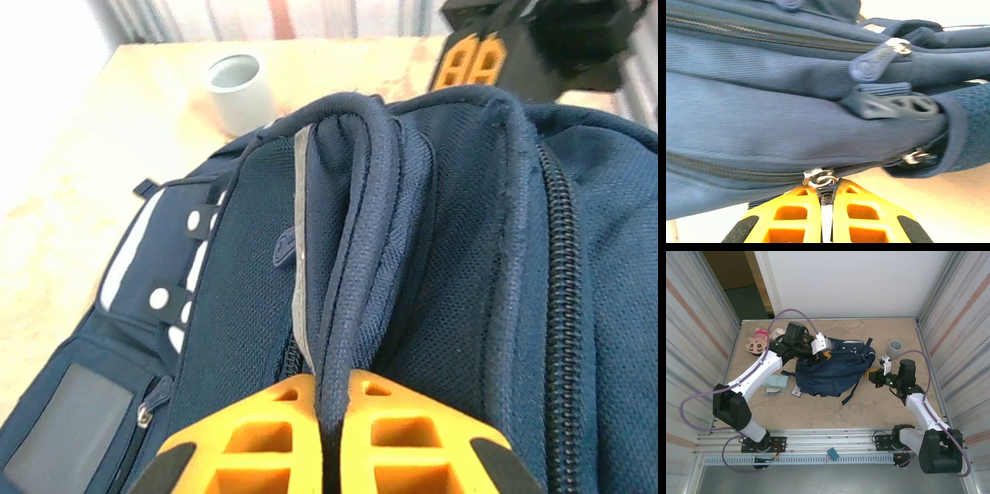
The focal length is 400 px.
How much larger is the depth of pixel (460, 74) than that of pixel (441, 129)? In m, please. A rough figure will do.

0.12 meters

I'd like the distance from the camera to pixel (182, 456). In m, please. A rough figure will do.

0.06 meters

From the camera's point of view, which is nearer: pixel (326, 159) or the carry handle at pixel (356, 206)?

the carry handle at pixel (356, 206)

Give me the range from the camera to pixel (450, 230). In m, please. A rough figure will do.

0.10 meters

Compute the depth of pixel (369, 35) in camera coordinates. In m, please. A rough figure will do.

0.65 meters

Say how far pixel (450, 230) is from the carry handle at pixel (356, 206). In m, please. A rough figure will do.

0.03 meters

